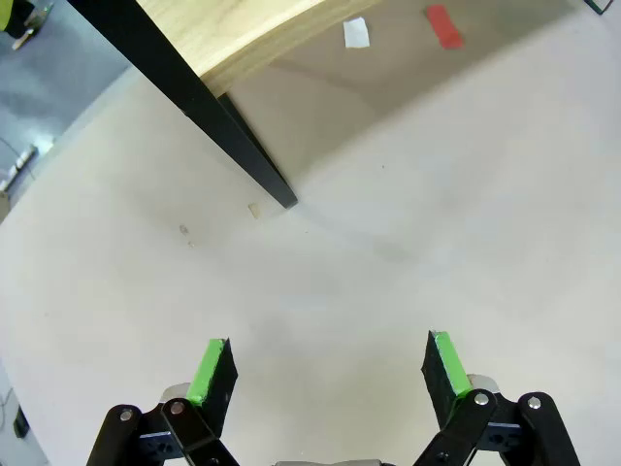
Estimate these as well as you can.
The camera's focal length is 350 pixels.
Need depth of the spot at pixel (x=270, y=439) from the camera. Answer in a sentence. Answer: From the viewpoint of this photo, the spot at pixel (x=270, y=439) is 23.3 centimeters away.
farther from camera: the spot at pixel (x=454, y=121) or the black shelf leg at (x=244, y=156)? Answer in a sentence. Don't guess: give NOT_FOUND if it isn't shown. Answer: In terms of distance to the camera, between the spot at pixel (x=454, y=121) and the black shelf leg at (x=244, y=156) the larger belongs to the spot at pixel (x=454, y=121).
is there a red scrap here
(Y/N) Answer: Y
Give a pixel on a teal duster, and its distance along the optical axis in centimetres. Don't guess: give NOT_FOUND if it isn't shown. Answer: NOT_FOUND
Point to a white scrap, then give the depth in centimetres. Don't guess: give NOT_FOUND if it isn't shown. Answer: (x=356, y=32), 26.6 centimeters
